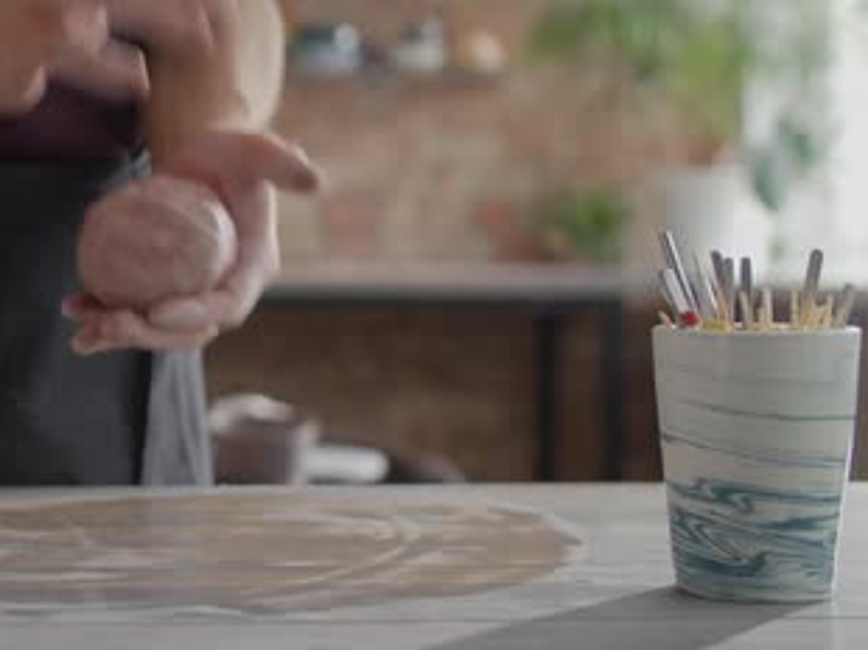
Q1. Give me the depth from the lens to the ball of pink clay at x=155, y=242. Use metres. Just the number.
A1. 1.50

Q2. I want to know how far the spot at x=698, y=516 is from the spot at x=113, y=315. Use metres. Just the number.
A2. 0.34

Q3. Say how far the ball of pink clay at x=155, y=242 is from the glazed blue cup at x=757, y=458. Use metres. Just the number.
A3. 0.35

